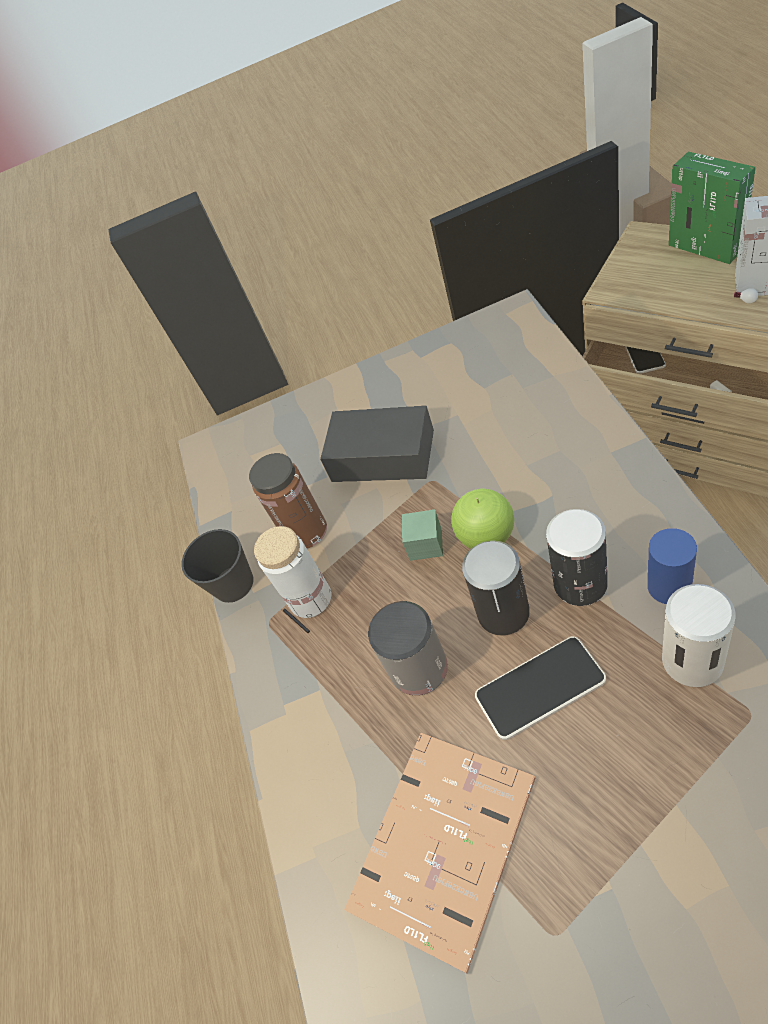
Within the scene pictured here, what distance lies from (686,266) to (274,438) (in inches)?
44.68

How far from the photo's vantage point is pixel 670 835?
0.777 meters

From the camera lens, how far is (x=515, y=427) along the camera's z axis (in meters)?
1.145

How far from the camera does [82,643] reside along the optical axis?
230.4 centimetres

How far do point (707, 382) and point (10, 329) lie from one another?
2.987m

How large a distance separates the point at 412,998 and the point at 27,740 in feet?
5.726

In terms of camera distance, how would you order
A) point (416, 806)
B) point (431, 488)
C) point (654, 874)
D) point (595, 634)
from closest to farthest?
point (654, 874)
point (416, 806)
point (595, 634)
point (431, 488)

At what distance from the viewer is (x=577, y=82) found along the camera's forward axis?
3481 millimetres

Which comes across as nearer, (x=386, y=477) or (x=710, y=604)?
(x=710, y=604)

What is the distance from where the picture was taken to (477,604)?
2.973 ft

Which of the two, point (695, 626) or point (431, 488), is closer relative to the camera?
point (695, 626)

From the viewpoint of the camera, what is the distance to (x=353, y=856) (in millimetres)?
843

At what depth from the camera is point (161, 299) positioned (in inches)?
92.94

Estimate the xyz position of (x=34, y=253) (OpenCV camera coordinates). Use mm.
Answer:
(-1744, -1290, 3823)

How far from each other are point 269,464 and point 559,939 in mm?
639

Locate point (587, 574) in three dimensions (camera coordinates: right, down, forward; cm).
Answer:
(23.5, 7.2, 88.6)

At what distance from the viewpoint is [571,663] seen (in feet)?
2.954
